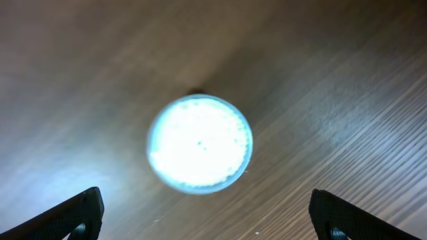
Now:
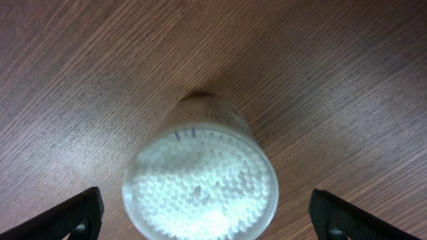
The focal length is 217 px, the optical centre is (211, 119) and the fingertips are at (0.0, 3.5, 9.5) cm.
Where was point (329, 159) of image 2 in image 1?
[297, 138]
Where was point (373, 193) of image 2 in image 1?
[335, 164]
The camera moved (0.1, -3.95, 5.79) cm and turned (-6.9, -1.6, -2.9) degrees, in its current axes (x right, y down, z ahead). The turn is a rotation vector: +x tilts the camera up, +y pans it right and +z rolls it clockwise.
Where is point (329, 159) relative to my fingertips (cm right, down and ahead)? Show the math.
Match in image 1: (297, 138)
Lens distortion: small
With the camera's turn undone = (297, 138) rotated by (6.9, 1.6, 2.9) degrees = (303, 116)
Disparity in y = 116 − 159 = -43 px
Pixels from centre = 116 − 119 = -3 px
Depth = (focal length × move down − pixels from centre × move ahead) ÷ disparity = (217 × (-3.95) − (-3) × 5.79) ÷ (-43) = (-857.15 − (-17.37)) ÷ (-43) = -839.78 ÷ (-43) = 19.5 cm
Right of the camera = (x − centre x) × depth ÷ focal length = (329 − 211) × 19.5 ÷ 217 = 10.6 cm
Down from the camera = (y − centre y) × depth ÷ focal length = (159 − 119) × 19.5 ÷ 217 = 3.6 cm
From the fingertips = (right, down, depth) − fingertips = (10.6, 3.6, 19.5) − (0.0, 3.5, 9.5) = (10.6, 0.1, 10.0) cm
Between the fingers? no
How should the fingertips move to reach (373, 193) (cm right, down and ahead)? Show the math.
Match in image 1: (335, 164)
Lens distortion: small
With the camera's turn undone = (335, 164) rotated by (6.9, 1.6, 2.9) degrees = (339, 144)
Disparity in y = 144 − 193 = -49 px
Pixels from centre = 144 − 119 = 25 px
Depth = (focal length × move down − pixels from centre × move ahead) ÷ disparity = (217 × (-3.95) − 25 × 5.79) ÷ (-49) = (-857.15 − 144.75) ÷ (-49) = -1001.9 ÷ (-49) = 20.4 cm
Right of the camera ≈ 15.5 cm
Down from the camera ≈ 7.1 cm
From the fingertips = (right, down, depth) − fingertips = (15.5, 7.1, 20.4) − (0.0, 3.5, 9.5) = (15.5, 3.6, 10.9) cm
Between the fingers? no
